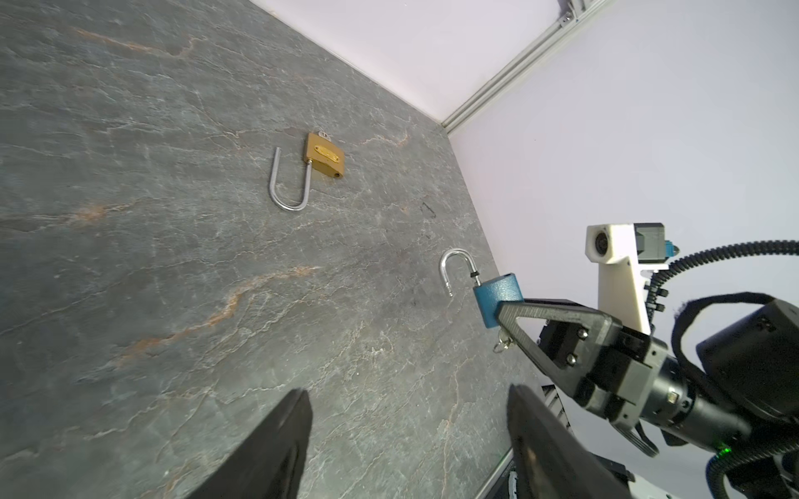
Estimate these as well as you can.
If pixels are streamed from the bottom row upward, does the brass padlock at (x=326, y=156) arrive before the blue padlock at (x=500, y=290)?
no

Someone behind the camera is looking at the blue padlock at (x=500, y=290). Which way should they turn their head to see the brass padlock at (x=326, y=156), left or right?
left

If a robot told to pick up whichever of the brass padlock at (x=326, y=156) or the blue padlock at (x=500, y=290) is on the right grabbed the wrong one, which did it grab?
the brass padlock

